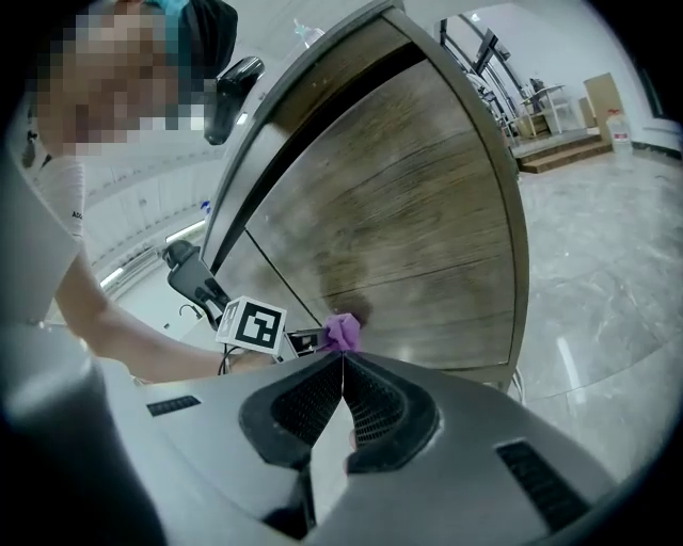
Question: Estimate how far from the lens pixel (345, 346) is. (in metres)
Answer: 0.294 m

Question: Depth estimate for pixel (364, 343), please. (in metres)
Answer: 0.339 m

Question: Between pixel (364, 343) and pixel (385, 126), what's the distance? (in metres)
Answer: 0.370 m

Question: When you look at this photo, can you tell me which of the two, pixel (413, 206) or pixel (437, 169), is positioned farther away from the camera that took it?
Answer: Pixel (413, 206)

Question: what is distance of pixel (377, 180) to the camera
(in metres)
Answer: 0.155 m

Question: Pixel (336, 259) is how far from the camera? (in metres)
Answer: 0.239 m

